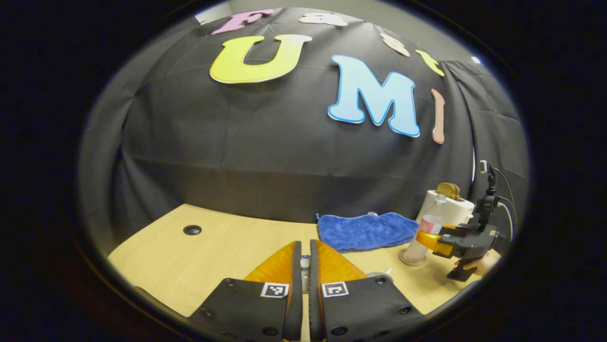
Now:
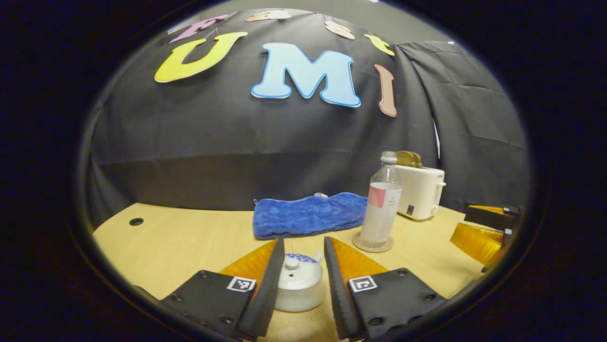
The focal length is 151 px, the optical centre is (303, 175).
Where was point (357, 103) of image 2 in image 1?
[417, 133]
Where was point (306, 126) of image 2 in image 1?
[374, 152]
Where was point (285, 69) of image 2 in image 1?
[358, 91]
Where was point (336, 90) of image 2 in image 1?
[402, 118]
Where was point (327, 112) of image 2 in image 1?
[392, 141]
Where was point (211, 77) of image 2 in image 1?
[280, 86]
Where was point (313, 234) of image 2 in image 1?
[370, 250]
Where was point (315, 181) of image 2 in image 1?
[370, 201]
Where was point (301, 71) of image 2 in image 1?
[372, 95]
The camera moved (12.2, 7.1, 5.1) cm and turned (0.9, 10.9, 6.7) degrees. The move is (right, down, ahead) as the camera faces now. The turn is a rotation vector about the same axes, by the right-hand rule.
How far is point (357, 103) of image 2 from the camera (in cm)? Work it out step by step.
Same point in image 1: (417, 133)
Lens distortion: too large to triangulate
Depth by eye ≈ 45.6 cm
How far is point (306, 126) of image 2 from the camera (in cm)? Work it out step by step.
Same point in image 1: (374, 152)
Lens distortion: too large to triangulate
Depth by eye ≈ 44.2 cm
